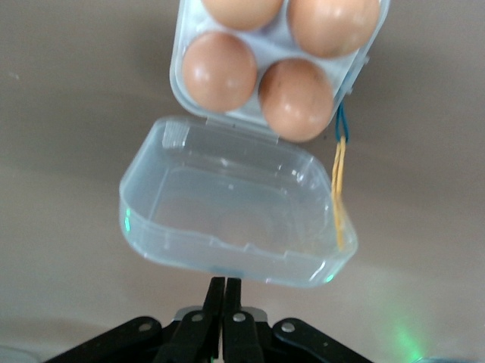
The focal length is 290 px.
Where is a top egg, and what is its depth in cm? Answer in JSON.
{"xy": [246, 15], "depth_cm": 13.3}
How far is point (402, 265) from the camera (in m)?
0.35
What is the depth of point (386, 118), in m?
0.22
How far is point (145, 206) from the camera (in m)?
0.19
